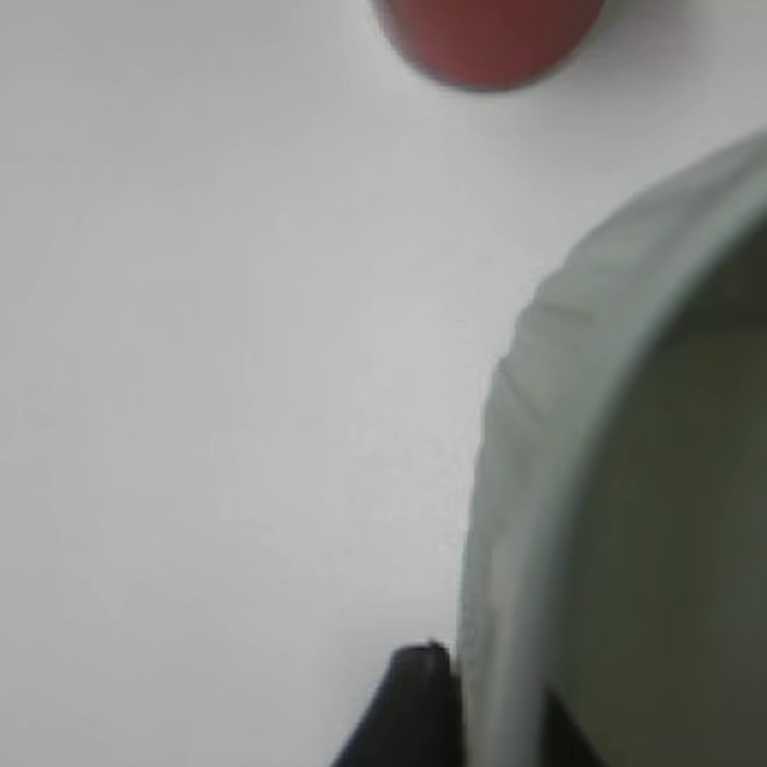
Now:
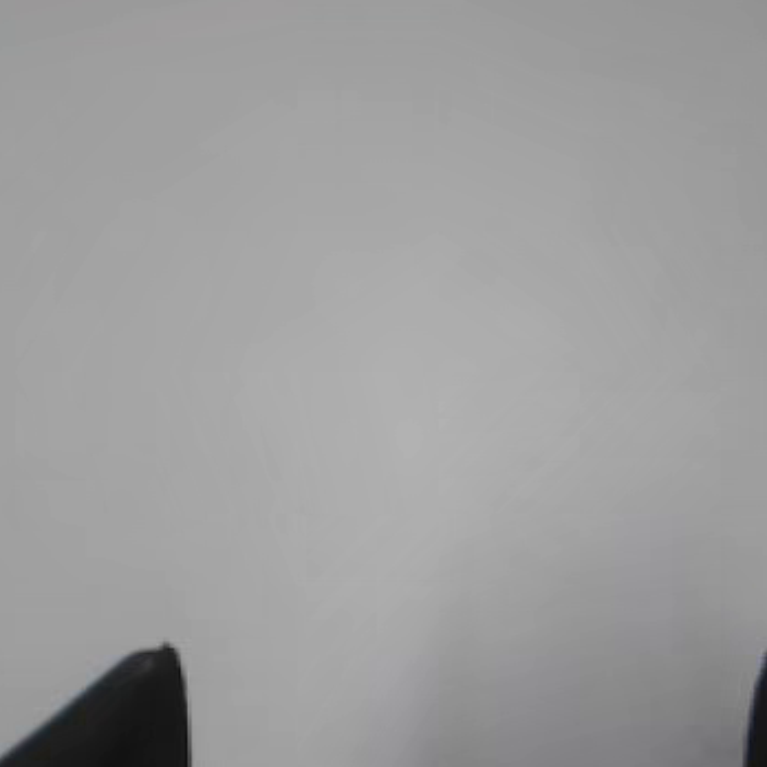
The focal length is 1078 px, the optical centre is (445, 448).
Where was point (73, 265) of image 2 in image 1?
out of view
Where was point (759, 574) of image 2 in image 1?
out of view
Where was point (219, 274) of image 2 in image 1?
out of view
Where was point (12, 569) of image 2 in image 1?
out of view
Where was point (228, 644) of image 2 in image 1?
out of view
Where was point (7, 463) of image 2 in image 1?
out of view
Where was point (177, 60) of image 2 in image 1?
out of view
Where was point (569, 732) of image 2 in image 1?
out of view
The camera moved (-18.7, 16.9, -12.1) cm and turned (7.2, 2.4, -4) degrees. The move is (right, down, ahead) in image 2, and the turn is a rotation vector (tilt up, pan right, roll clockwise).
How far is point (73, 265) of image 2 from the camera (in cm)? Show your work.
Match in image 1: out of view, so can't triangulate
Depth: about 36.6 cm
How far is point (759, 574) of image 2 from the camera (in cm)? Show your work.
Match in image 1: out of view, so can't triangulate
Depth: about 33.0 cm
